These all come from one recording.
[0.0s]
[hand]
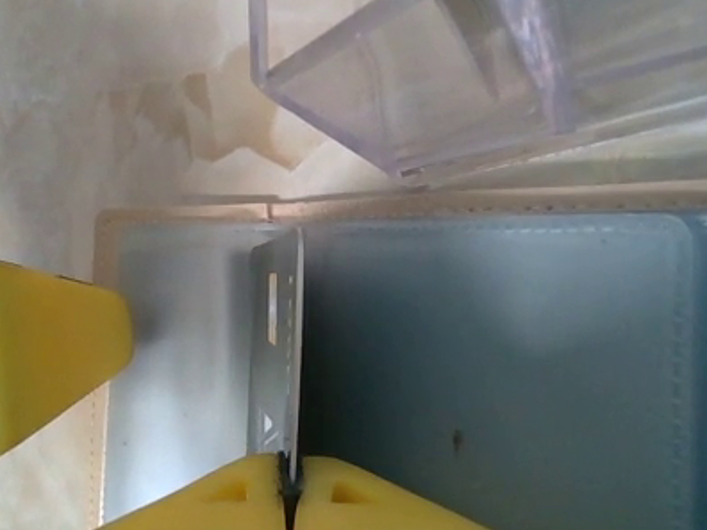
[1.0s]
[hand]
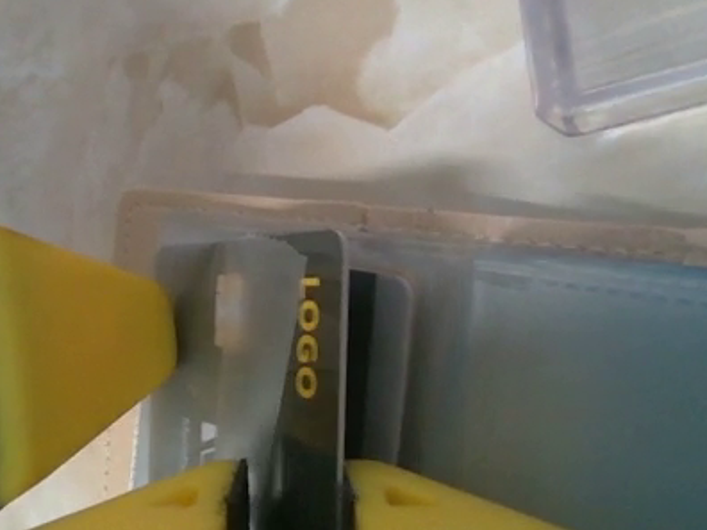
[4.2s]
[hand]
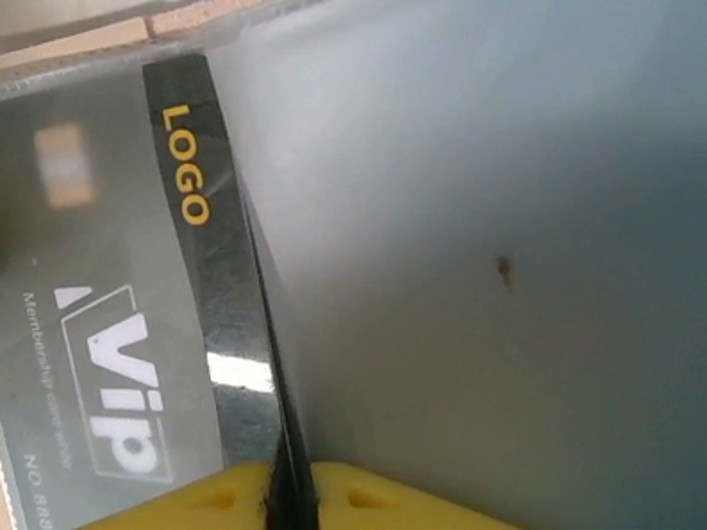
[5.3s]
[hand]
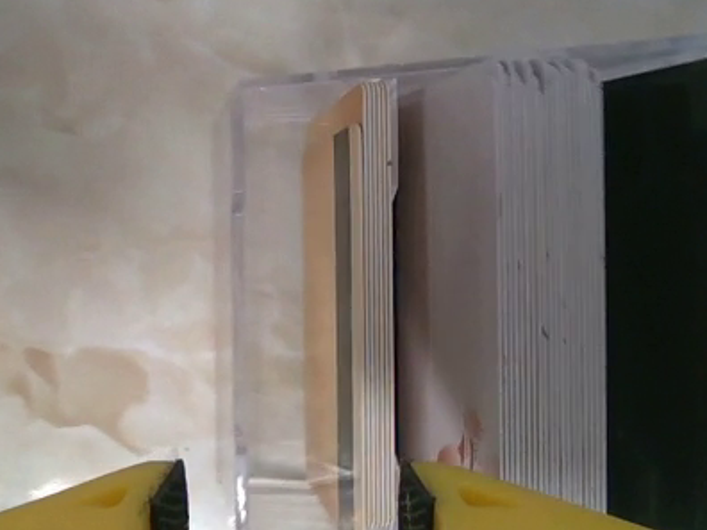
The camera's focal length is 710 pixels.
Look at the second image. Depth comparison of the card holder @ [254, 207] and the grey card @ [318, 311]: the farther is the card holder.
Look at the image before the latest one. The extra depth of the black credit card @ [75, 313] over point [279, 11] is 2.4 cm.
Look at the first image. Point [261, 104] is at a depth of 14.5 cm.
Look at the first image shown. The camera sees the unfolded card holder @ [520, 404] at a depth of 10.4 cm.
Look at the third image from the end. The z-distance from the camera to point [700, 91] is 8.3 cm.
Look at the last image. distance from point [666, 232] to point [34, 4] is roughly 17.9 cm
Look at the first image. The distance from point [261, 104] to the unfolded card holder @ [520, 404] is 8.0 cm.
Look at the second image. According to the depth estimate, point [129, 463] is 14.5 cm from the camera.
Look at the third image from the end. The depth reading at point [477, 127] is 10.0 cm.
